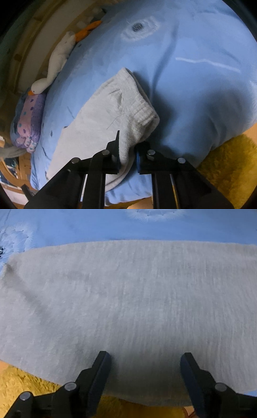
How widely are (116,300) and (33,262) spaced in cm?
12.0

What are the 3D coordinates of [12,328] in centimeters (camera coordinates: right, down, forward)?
(-11.8, 1.5, 13.1)

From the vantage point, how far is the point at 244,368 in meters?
0.126

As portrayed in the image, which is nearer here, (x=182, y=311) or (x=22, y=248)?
(x=182, y=311)

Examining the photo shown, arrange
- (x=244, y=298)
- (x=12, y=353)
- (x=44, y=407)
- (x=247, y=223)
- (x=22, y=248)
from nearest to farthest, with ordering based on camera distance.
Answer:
(x=44, y=407) → (x=12, y=353) → (x=244, y=298) → (x=22, y=248) → (x=247, y=223)

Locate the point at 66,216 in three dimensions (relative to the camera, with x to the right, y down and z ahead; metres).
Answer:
(-0.106, -0.158, 0.217)

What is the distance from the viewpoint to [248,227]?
0.229 m

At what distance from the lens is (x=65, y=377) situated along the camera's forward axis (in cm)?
12.0

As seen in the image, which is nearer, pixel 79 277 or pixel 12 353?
pixel 12 353

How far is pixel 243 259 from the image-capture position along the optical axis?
0.179m

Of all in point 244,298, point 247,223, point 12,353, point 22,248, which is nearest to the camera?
point 12,353

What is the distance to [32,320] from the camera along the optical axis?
0.138 metres

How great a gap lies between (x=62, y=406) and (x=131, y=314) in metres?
0.101

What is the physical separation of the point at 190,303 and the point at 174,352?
0.053 meters

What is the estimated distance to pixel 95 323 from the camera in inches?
5.64

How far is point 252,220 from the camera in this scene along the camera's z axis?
0.794 ft

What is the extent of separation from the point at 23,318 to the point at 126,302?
10.6 cm

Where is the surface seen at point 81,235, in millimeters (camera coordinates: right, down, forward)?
(-67, -107, 197)

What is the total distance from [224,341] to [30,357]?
18.4 cm

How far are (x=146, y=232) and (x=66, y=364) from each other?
0.189 meters

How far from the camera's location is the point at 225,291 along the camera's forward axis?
0.158m

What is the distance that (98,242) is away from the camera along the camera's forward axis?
0.181 meters

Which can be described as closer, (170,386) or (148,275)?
(170,386)
